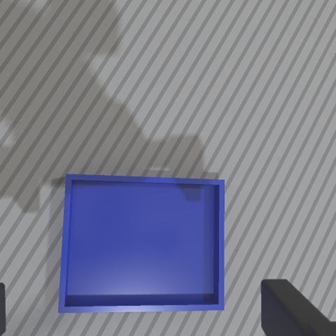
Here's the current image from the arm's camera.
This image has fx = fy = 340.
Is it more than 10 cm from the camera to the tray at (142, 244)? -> Yes.
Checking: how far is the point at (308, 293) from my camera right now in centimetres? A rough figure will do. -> 26
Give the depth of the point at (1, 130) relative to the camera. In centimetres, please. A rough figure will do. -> 24
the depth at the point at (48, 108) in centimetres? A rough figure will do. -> 25
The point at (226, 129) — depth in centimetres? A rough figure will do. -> 26
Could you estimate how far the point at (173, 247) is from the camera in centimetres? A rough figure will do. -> 25
